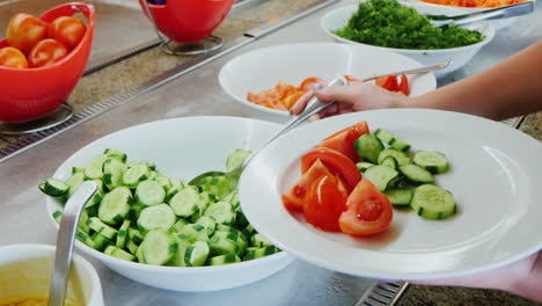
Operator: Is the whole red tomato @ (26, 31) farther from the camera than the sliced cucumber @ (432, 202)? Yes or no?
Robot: yes
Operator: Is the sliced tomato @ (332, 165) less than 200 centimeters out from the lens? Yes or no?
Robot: yes
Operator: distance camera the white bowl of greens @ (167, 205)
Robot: Around 89 centimeters.
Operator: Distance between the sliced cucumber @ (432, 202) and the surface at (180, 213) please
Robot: Looks like 25 centimeters.
